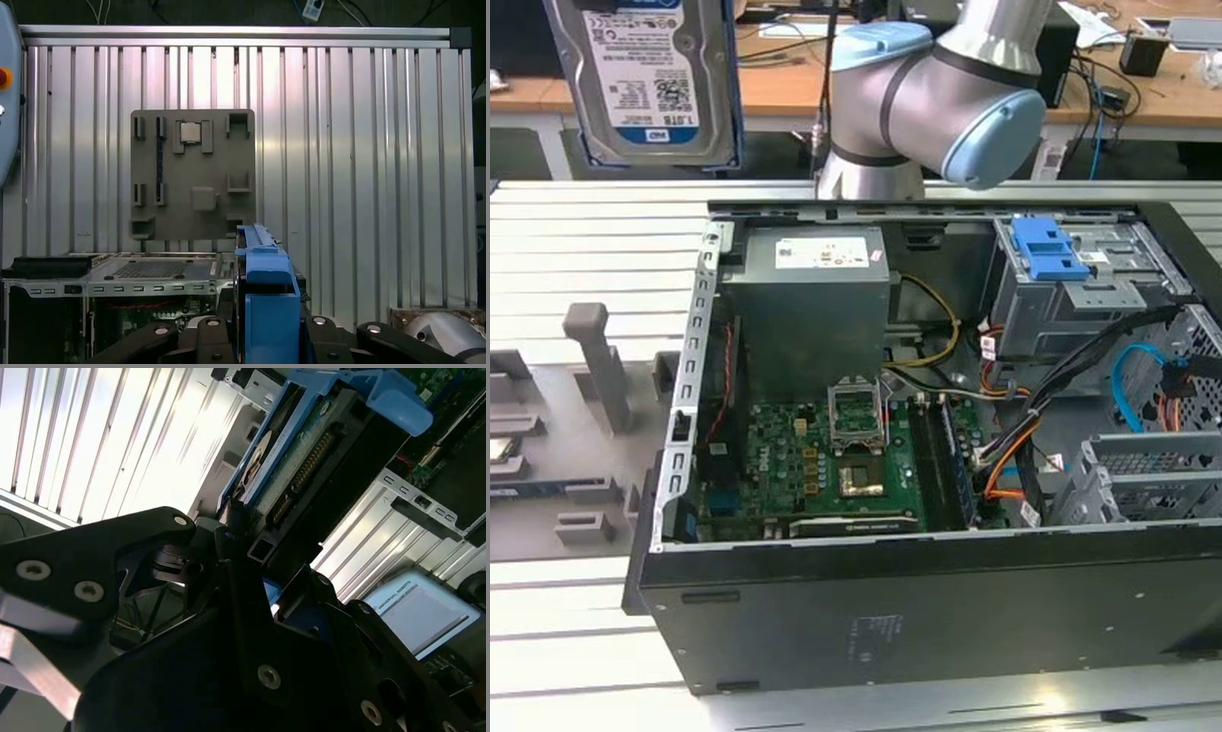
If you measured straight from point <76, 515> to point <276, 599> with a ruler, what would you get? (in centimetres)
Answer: 53.9 cm
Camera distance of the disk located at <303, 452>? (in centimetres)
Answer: 11.4 cm
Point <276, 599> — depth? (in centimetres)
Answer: 13.0 cm
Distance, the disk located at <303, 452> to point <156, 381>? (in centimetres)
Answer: 41.0 cm
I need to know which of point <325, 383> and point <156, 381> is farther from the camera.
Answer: Point <156, 381>
